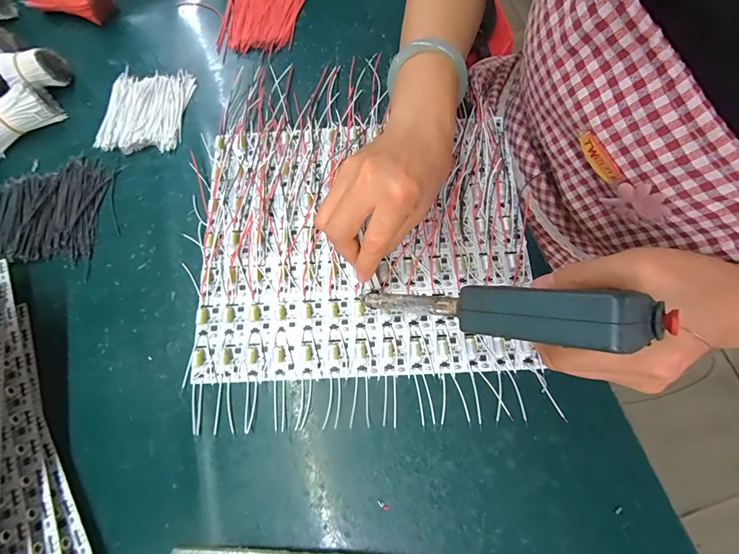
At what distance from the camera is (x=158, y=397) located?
0.897 ft

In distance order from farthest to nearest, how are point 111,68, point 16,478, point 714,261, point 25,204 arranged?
point 111,68 > point 25,204 > point 16,478 > point 714,261

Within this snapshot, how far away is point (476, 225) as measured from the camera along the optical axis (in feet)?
1.010

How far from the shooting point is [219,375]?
0.277 m

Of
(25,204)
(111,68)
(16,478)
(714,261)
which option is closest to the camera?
(714,261)

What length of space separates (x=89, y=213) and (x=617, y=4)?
428 millimetres

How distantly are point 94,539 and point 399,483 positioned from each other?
223 mm

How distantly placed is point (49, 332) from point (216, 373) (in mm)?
153

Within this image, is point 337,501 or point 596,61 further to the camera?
point 337,501

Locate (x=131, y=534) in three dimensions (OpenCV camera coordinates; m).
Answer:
(-0.173, 0.186, 0.245)

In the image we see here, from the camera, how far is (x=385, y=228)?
0.237m

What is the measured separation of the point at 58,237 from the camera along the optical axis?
310 mm

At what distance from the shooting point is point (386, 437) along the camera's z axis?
0.260 meters

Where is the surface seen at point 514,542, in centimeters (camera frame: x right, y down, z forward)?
(10.4, 19.0, 24.2)

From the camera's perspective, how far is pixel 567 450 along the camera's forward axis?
254 mm

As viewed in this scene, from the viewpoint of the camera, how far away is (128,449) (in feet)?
0.860

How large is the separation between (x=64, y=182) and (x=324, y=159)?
25.0cm

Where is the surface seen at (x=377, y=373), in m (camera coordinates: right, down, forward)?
(0.006, 0.079, 0.275)

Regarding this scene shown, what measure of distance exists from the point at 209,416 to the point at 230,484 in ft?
0.173

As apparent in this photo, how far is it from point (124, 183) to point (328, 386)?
28.2 cm

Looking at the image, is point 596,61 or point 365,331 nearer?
point 596,61

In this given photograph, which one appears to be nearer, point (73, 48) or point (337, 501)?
point (337, 501)

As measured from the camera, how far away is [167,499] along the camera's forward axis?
0.826ft
